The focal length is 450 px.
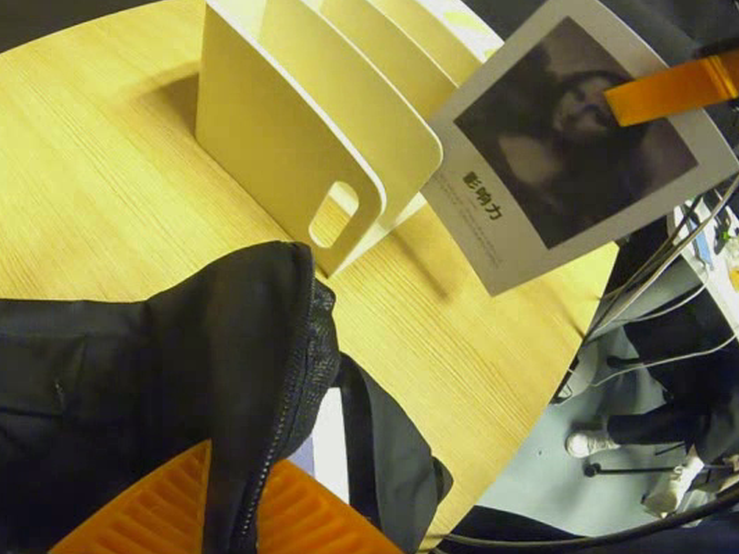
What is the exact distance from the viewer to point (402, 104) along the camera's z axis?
34.2 centimetres

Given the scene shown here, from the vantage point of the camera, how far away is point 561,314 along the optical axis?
1.757 feet

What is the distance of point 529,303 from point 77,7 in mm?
729

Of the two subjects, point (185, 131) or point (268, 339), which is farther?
point (185, 131)

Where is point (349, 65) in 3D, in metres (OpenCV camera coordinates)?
(-0.005, -0.202, 0.343)

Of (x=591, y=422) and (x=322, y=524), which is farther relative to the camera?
(x=591, y=422)

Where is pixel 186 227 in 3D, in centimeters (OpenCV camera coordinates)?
(-16.3, -5.3, 37.5)

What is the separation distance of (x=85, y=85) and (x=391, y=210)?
388 mm

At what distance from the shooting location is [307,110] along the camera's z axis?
28.6 centimetres

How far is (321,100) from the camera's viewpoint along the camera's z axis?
388 millimetres

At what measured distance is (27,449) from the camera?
0.714 ft

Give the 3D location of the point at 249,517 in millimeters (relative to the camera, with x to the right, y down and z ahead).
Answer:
(-25, 68, 93)

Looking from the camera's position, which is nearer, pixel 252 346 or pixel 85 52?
pixel 252 346

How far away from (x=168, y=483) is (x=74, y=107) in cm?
47.9

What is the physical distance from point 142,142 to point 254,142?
5.59 inches

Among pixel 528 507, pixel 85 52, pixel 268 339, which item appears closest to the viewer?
pixel 268 339

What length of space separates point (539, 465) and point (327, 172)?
1523 millimetres

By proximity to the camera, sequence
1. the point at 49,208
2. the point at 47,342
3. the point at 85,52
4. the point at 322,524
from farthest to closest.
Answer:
the point at 85,52, the point at 49,208, the point at 47,342, the point at 322,524

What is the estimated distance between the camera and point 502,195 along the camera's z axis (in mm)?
347

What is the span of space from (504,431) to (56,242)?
48.5 cm

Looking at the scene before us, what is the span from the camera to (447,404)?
0.412 m

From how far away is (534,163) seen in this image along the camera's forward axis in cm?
31.4

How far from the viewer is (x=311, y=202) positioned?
35.5 cm
